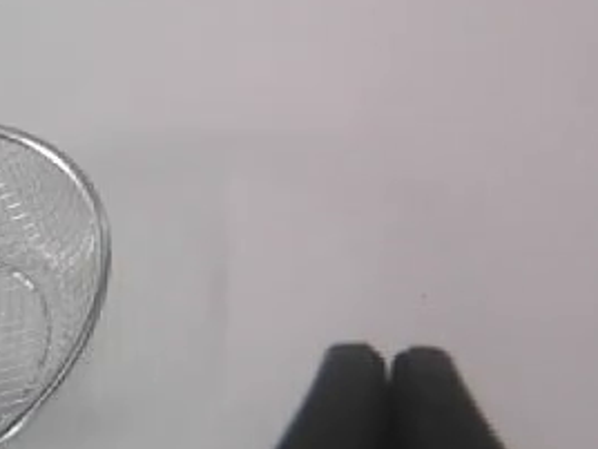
What's the distance from my viewpoint to pixel (x=583, y=108)?
Options: 2880 millimetres | 6323 millimetres | 597 millimetres | 1311 millimetres
597 millimetres
Give me the difference in range between pixel (x=280, y=7) and pixel (x=425, y=423), the first being farther.
Options: 864 millimetres | 587 millimetres
587 millimetres
I need to know which of pixel (x=503, y=295) and pixel (x=431, y=7) is farther from the camera.
Options: pixel (x=503, y=295) | pixel (x=431, y=7)
pixel (x=431, y=7)
I need the actual distance from pixel (x=217, y=50) to pixel (x=425, y=423), not the on-screen one.
Options: 282 millimetres | 593 millimetres
593 millimetres
Looking at this photo, what's the depth of pixel (x=208, y=97)?
Options: 366 millimetres | 2067 millimetres | 652 millimetres | 1161 millimetres
652 millimetres
From where this photo was taken, how far away is pixel (x=217, y=50)?
Options: 672 millimetres | 87 millimetres | 340 millimetres | 172 millimetres
672 millimetres
Measure the straight-line distance from pixel (x=280, y=7) to pixel (x=583, y=108).
Options: 301 millimetres | 93 millimetres | 137 millimetres | 203 millimetres
203 millimetres
